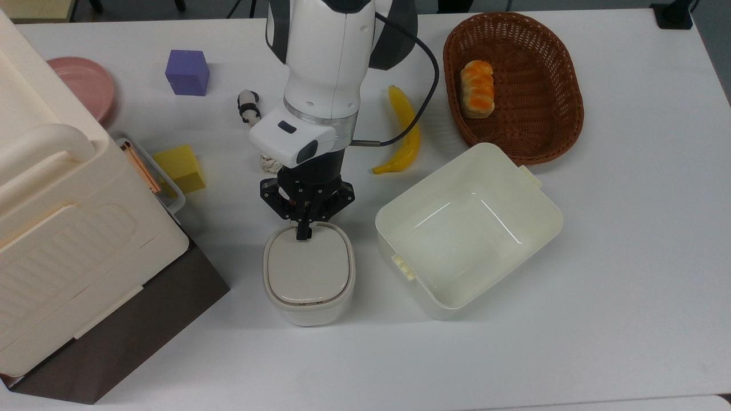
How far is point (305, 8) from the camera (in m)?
0.486
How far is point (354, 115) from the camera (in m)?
0.574
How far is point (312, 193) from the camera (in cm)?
66.7
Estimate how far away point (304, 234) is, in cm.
72.5
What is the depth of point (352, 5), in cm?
48.3
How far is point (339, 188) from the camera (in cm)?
67.0
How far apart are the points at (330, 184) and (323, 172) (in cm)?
5.0
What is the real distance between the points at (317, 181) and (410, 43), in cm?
20.3
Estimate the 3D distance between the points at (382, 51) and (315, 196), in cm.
19.8
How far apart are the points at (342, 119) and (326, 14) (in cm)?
11.7
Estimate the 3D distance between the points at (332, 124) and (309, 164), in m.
0.066
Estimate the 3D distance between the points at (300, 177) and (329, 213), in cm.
9.6
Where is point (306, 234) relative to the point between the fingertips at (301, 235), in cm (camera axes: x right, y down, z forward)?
0.8, -0.3, -1.6
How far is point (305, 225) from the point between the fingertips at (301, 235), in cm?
3.2
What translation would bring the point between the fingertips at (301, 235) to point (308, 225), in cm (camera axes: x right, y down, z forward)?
1.3, -1.5, -2.8
